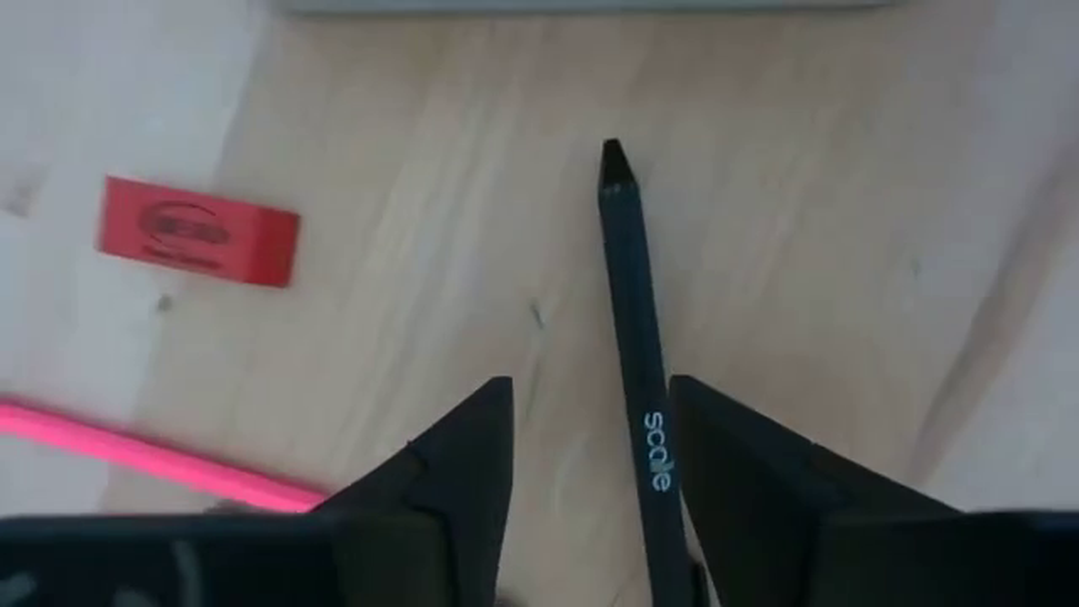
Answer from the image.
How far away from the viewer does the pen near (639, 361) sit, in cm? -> Somewhere near 12.7 cm.
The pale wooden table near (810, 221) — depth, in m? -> The camera is 0.128 m from the pale wooden table near (810, 221).
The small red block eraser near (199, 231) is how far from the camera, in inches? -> The small red block eraser near (199, 231) sits about 5.5 in away.
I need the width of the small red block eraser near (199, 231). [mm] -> Just about 20 mm.
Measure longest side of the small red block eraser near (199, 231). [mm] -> Best guess, 52 mm.
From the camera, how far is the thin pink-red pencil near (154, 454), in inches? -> It's roughly 5.7 in from the lens.
